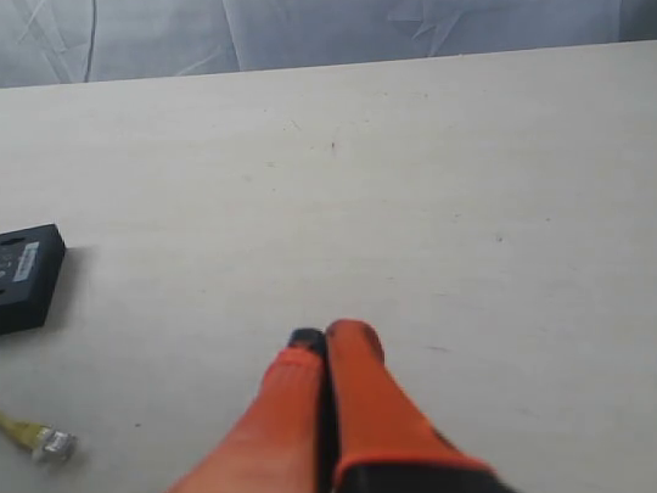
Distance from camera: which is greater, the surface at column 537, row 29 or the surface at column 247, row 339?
The surface at column 537, row 29 is the farther one.
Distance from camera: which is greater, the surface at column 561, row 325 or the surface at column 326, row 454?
The surface at column 561, row 325 is the farther one.
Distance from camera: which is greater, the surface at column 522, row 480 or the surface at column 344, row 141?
The surface at column 344, row 141 is the farther one.
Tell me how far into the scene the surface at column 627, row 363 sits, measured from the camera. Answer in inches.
Its depth is about 12.6 in.
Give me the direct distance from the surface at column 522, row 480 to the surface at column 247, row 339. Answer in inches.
6.4 in or so.
